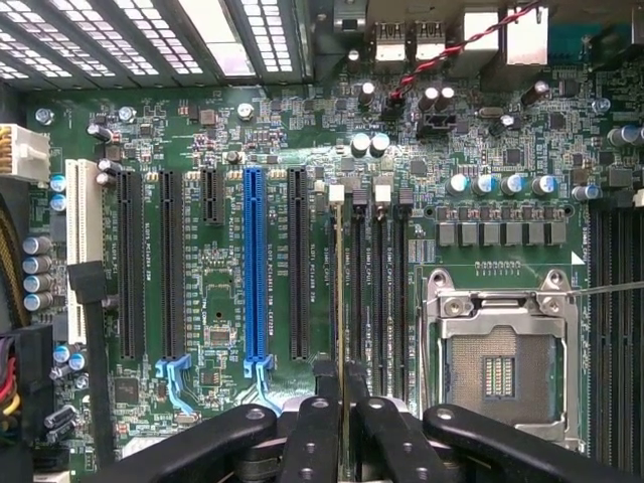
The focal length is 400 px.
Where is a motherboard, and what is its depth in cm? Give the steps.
Position in the image: (276, 230)
Edge pixels: (37, 282), (589, 256)
Apparent span = √((589 − 37)² + (282 − 256)²) = 553 px
Physical span ≈ 26.9 cm
Distance = focal length × physical span ÷ apparent span = 400 × 26.9 ÷ 553 = 19.5 cm
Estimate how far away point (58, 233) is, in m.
0.191
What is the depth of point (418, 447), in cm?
8.4
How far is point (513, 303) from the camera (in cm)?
18.8
